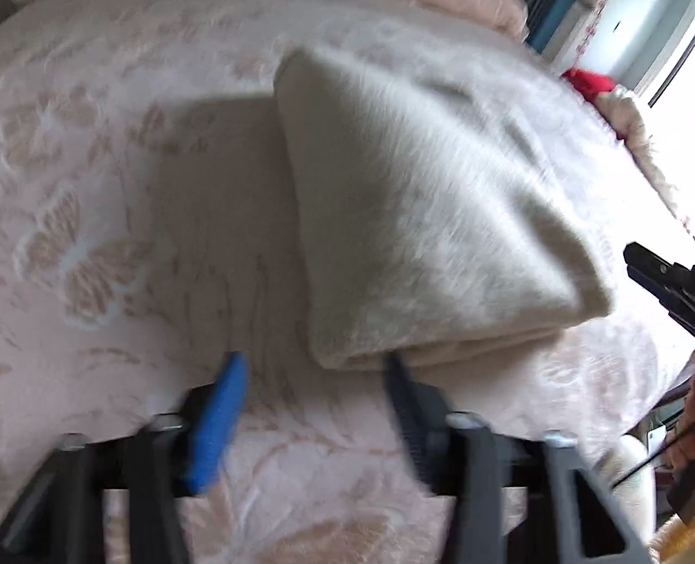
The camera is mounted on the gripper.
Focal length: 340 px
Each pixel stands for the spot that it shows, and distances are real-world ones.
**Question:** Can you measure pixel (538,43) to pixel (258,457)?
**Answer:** Best guess: 2148 millimetres.

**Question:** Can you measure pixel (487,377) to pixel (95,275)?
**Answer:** Best guess: 258 millimetres.

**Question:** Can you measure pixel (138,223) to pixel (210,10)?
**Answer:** Best guess: 463 millimetres.

